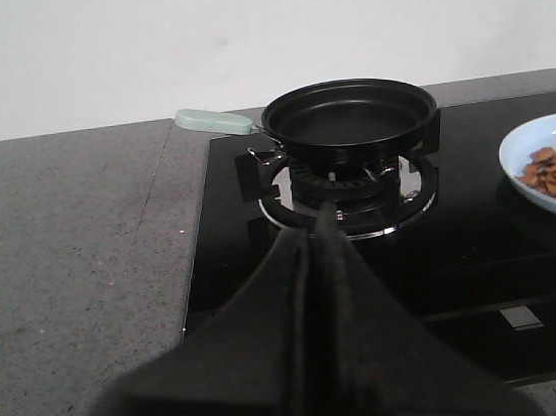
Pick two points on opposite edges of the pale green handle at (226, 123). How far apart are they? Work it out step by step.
True size ≈ 6.6 cm
Endpoints: (175, 118), (254, 126)
Size in the image = √((254 - 175)² + (126 - 118)²) = 79 px
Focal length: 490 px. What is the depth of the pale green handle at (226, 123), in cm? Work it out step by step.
Distance = focal length × true size / size in the image = 490 × 6.6 / 79 = 40.9 cm
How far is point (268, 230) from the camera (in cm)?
45.5
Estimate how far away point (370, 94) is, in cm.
53.3
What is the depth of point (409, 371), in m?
0.062
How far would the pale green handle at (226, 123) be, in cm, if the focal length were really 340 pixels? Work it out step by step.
Distance = focal length × true size / size in the image = 340 × 6.6 / 79 = 28.4 cm
